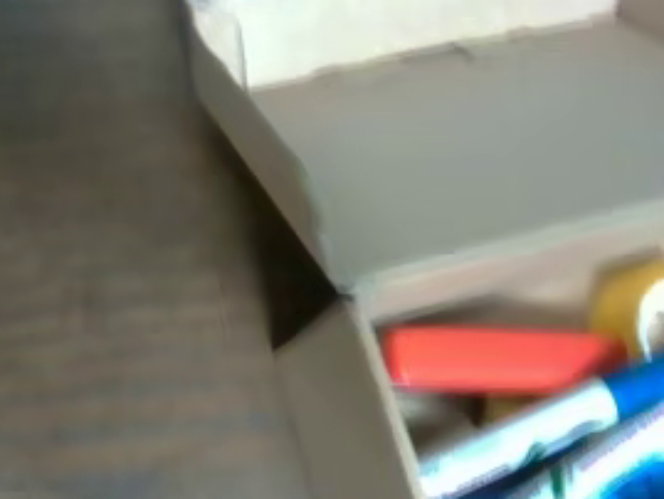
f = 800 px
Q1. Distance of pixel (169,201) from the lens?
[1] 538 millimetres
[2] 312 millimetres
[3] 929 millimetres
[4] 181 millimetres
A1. 2

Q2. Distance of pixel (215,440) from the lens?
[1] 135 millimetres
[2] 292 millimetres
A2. 2

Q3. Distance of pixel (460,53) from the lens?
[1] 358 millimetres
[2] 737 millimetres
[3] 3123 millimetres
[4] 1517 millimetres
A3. 1

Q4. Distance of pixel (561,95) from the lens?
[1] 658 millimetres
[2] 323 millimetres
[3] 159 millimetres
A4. 2

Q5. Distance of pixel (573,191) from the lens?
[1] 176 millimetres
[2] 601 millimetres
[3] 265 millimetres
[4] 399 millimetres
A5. 3

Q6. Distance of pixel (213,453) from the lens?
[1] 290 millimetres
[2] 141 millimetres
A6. 1

